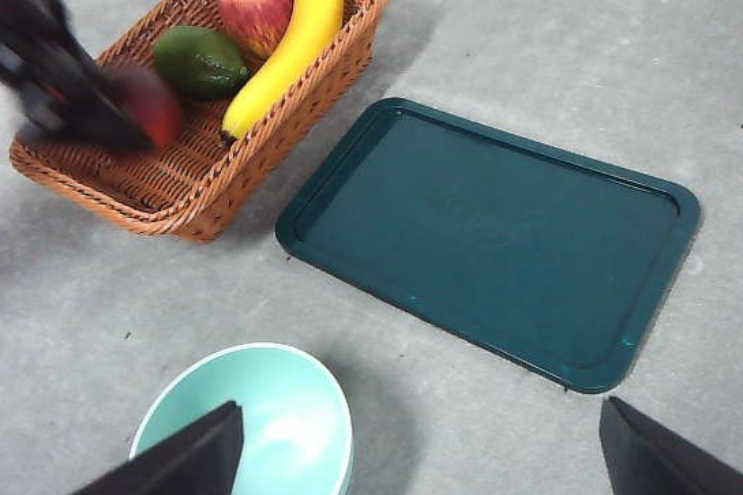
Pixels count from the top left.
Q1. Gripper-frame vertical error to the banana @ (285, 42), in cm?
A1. up 6.5

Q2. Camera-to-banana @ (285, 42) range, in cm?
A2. 48.4

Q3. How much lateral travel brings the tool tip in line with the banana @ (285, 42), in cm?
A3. left 10.6

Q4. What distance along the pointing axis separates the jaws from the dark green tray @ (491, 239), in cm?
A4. 29.7

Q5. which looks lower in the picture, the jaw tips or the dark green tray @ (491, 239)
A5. the jaw tips

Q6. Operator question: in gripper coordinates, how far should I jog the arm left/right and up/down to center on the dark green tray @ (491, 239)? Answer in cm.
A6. right 4.8, down 5.9

